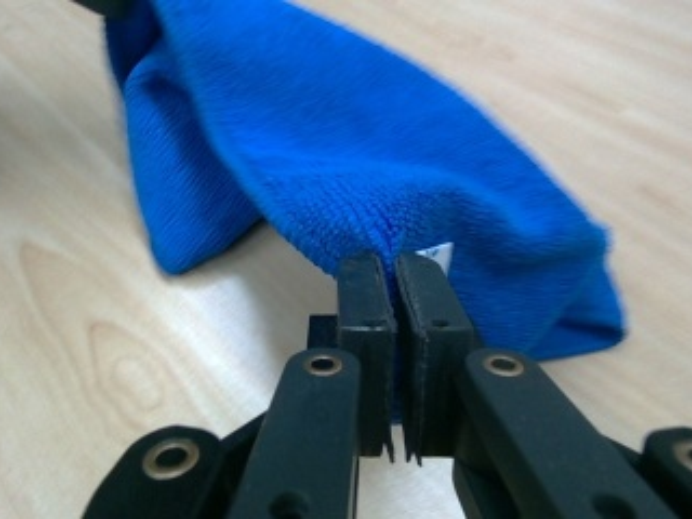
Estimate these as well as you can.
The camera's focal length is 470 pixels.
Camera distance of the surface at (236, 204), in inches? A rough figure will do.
About 8 inches.
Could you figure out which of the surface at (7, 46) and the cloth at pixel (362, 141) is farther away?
The surface at (7, 46).
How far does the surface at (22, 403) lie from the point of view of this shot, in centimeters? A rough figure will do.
About 16 centimeters.
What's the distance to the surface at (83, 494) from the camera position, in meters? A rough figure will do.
About 0.15 meters.
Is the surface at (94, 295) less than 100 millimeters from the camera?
No.
